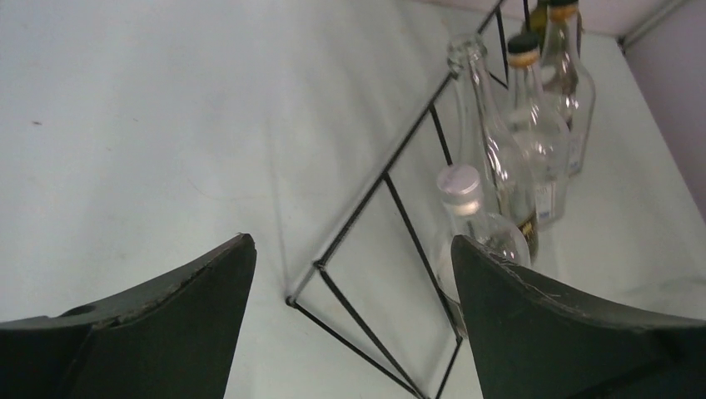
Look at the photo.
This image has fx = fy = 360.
- Is the black cap at (523, 43) on the left or right of the gripper as seen in the photo?
a) left
b) right
- b) right
- How far apart are the fingertips and the champagne-labelled bottle at (538, 126)?
a) 19 cm
b) 60 cm
c) 11 cm
d) 34 cm
- d) 34 cm
- Along the gripper's pointing direction, would the black cap at (523, 43) lie beyond a 60 cm advance?
a) Yes
b) No
- b) No
